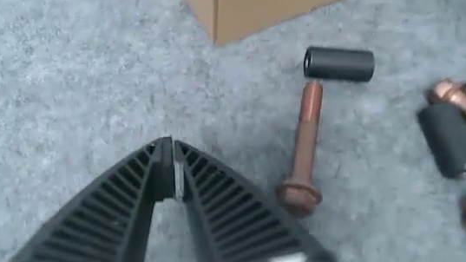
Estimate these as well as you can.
Can you estimate how far the black sleeve at (338,63) is from the loose copper bolt at (304,147) (cm)? A rough figure will do. Leave out the unit.
Answer:
5
